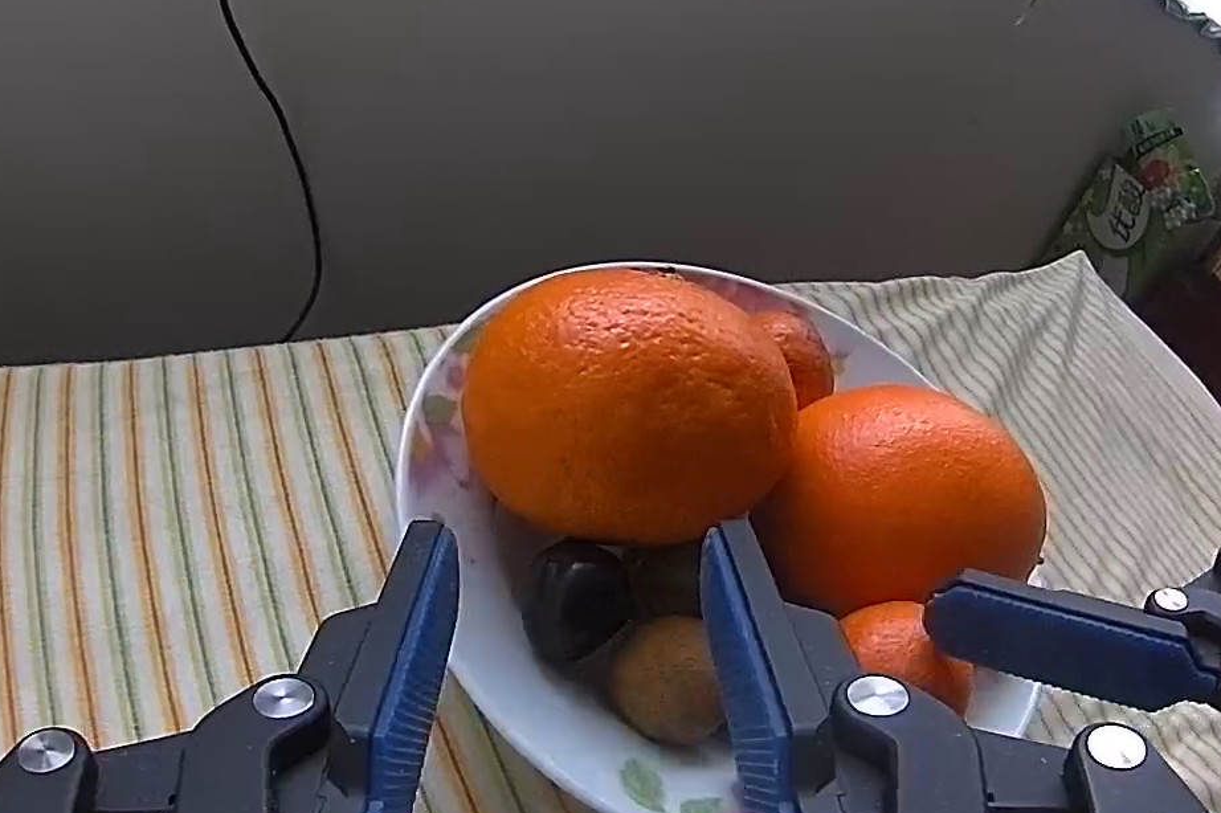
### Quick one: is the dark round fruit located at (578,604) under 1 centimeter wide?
Nope

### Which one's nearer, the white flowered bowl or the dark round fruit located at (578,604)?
The white flowered bowl

